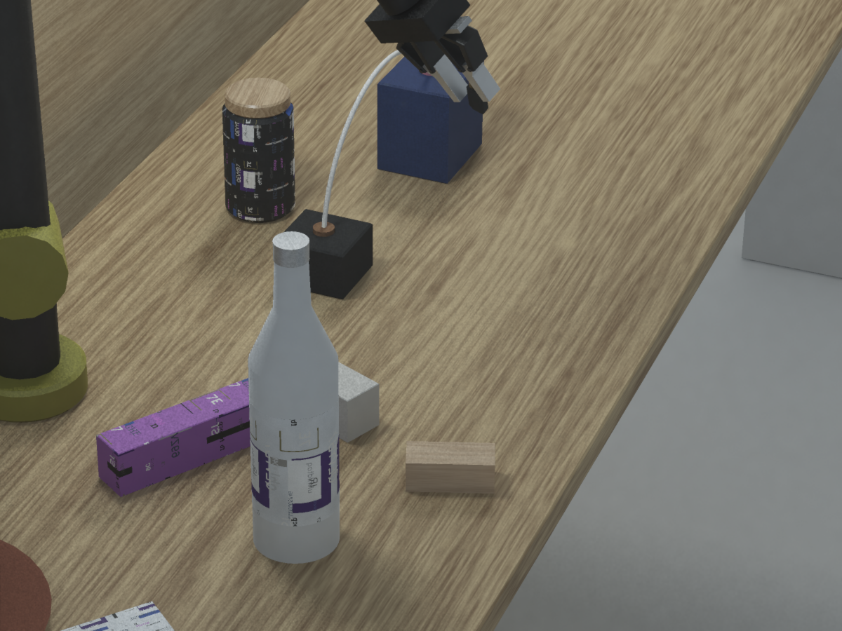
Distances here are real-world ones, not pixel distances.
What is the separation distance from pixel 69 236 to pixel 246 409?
0.44 m

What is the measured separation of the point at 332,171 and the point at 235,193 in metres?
0.16

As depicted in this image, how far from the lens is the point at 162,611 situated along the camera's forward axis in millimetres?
2199

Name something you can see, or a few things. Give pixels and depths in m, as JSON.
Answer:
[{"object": "box", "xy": [175, 439], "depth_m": 2.346}, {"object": "bottle", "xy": [294, 418], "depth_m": 2.178}]

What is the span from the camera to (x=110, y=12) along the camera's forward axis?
294.5 centimetres

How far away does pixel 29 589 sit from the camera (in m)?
2.20

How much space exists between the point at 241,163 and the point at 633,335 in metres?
0.46

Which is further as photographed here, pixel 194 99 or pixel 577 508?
pixel 577 508

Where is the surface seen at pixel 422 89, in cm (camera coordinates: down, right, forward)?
(-24.3, 0.1, 279.6)

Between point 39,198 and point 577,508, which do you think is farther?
point 577,508

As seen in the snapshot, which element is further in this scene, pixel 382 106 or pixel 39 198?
pixel 382 106

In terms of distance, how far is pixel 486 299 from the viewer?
263.6cm

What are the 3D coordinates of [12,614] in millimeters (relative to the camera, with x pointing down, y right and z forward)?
(250, -340, 2176)

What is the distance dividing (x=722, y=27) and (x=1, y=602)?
136.2cm

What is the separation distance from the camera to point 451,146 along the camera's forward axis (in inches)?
111.17

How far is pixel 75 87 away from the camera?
290.2 centimetres

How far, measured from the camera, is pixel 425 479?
7.685 ft

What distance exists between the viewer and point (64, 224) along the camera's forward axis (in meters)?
2.95
